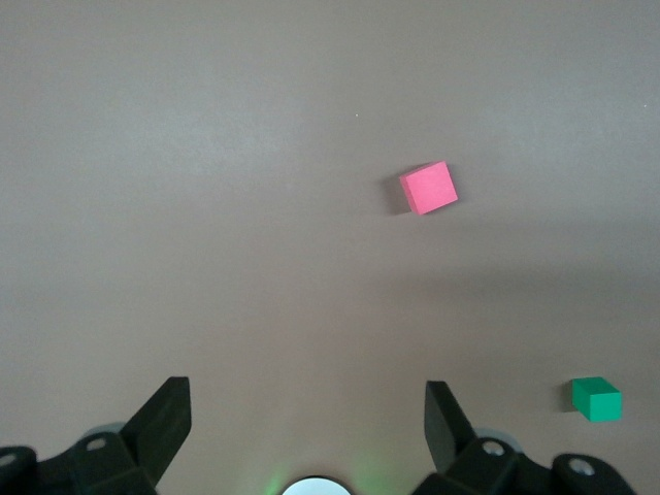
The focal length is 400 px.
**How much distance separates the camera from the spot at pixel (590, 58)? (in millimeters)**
584 millimetres

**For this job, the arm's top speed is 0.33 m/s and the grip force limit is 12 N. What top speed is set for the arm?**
0.33 m/s

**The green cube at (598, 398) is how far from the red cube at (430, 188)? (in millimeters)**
440 millimetres

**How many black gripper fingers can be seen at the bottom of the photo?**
Two fingers

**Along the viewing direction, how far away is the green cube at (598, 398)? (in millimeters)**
636 millimetres

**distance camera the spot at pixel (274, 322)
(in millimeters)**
674 millimetres

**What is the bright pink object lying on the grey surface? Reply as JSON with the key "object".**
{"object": "cube"}

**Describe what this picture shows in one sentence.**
A plain grey surface with a pink cube and a green cube on it, seen between two black gripper fingers at the bottom of the view.

